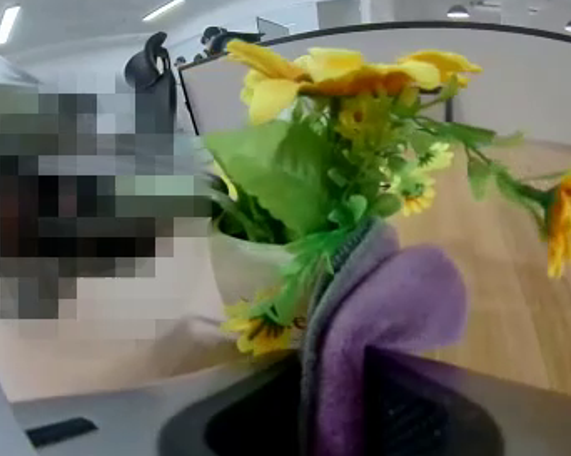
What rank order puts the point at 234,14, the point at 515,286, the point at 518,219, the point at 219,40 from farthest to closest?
the point at 234,14 > the point at 219,40 > the point at 518,219 > the point at 515,286

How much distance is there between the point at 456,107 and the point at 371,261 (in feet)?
1.816

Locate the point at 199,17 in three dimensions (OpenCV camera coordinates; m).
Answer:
(-2.014, -4.413, 4.396)

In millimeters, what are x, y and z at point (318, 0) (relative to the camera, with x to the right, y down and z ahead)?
(411, -4083, 3552)

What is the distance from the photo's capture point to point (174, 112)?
0.757 m

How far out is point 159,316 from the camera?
0.205 metres

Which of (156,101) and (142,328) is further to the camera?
(156,101)

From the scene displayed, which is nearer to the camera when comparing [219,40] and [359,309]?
[359,309]

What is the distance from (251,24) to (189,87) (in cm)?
500.3

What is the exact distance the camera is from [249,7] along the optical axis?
157.68 inches

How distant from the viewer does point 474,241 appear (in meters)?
0.191

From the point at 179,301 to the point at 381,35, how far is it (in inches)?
23.63

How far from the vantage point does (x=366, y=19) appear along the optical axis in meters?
3.404

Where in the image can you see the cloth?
[359,353]

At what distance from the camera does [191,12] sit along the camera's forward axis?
4.374m

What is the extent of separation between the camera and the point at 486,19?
10.894ft

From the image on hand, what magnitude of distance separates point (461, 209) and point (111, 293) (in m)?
0.390

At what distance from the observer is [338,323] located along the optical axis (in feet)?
0.294
